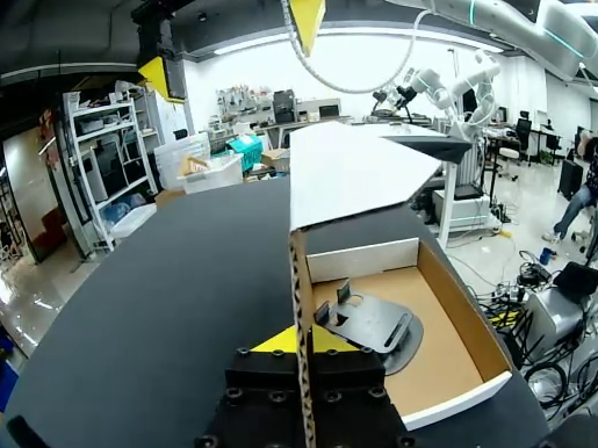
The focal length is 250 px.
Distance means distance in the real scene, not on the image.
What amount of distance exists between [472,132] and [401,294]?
1.816m

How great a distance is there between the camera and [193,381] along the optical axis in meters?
0.179

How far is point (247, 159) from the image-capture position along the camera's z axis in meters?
1.648

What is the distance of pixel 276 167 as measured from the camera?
132.2 cm

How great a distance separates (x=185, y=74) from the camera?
386.0 centimetres

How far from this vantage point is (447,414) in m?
0.102

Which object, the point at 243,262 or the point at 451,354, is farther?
the point at 243,262

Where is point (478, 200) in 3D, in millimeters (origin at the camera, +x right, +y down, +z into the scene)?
(1328, -200, 1460)

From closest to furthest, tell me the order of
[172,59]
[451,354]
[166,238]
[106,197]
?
[172,59] < [451,354] < [166,238] < [106,197]

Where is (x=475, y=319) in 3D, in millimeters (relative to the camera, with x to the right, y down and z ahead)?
(141, 75, 148)

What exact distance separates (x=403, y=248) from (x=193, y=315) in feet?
0.850

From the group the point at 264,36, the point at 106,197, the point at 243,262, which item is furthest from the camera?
the point at 264,36

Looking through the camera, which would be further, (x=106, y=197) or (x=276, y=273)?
(x=106, y=197)

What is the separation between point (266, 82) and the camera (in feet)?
14.452

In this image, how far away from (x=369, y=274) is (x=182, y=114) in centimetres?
487.3

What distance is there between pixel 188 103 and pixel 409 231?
494.7cm

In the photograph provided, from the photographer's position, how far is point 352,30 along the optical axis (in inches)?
143.86

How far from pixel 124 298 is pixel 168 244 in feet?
0.540

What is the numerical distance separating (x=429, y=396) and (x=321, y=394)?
129 millimetres

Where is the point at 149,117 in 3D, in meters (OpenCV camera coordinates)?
(-2.501, -1.810, 3.273)

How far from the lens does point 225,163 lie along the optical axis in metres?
1.330

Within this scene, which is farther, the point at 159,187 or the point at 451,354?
the point at 159,187

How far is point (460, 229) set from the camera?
5.106ft
